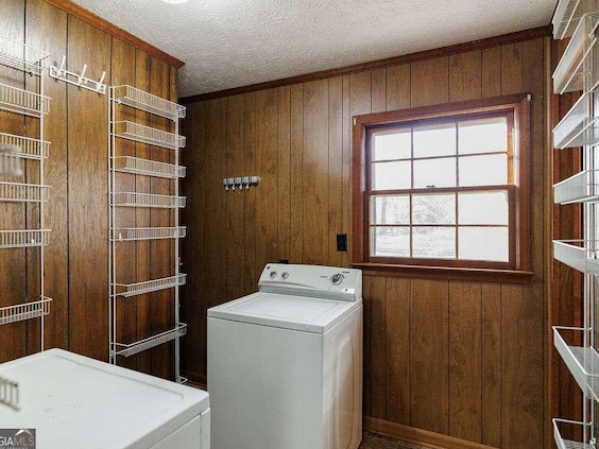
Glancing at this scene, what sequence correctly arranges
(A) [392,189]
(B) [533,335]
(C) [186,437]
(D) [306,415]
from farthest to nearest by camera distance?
(A) [392,189]
(B) [533,335]
(D) [306,415]
(C) [186,437]

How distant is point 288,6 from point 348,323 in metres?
1.71

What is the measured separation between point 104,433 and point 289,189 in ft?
6.79

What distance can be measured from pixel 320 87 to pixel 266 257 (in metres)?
1.32

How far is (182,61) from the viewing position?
98.0 inches

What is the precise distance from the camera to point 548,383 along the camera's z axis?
1972 millimetres

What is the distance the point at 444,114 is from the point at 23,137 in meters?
2.24

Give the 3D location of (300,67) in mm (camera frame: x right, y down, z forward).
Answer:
(6, -1102, 2565)

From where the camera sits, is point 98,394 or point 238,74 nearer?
point 98,394

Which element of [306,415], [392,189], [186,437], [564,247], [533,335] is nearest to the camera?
[186,437]

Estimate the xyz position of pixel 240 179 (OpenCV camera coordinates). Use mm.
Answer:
(-468, -356, 2932)

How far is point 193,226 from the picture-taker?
3.18m

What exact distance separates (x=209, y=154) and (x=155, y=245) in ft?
3.43

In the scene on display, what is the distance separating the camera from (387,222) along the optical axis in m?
2.50

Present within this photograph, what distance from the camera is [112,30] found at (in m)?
2.07

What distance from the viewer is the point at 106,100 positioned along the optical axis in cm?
208

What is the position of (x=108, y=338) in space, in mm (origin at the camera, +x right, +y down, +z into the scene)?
(-1069, 638, 2081)

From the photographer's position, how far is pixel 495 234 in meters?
2.18

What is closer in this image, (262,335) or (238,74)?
(262,335)

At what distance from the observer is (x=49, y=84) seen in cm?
181

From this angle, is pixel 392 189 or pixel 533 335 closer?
pixel 533 335

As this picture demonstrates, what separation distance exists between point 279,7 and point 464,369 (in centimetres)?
229

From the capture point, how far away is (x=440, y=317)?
7.39 feet
